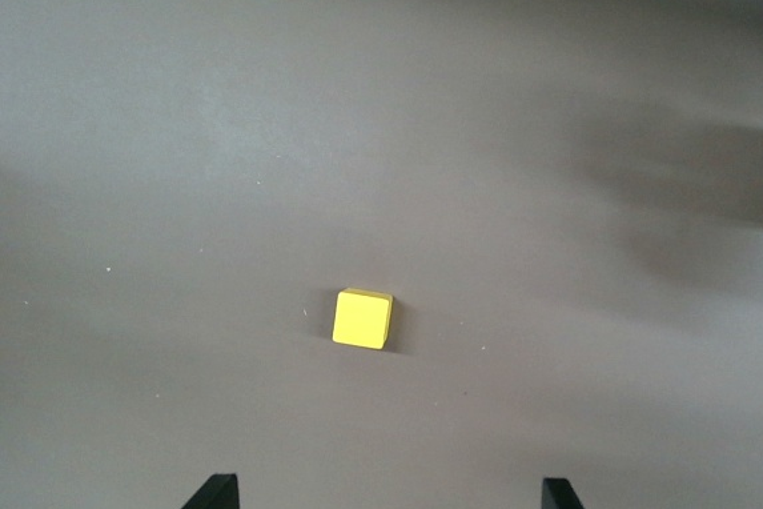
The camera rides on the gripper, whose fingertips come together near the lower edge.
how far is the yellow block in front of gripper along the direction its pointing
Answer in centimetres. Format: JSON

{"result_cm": 34.1}

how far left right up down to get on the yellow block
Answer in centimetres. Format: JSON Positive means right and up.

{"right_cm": -5.1, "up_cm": 0.6}

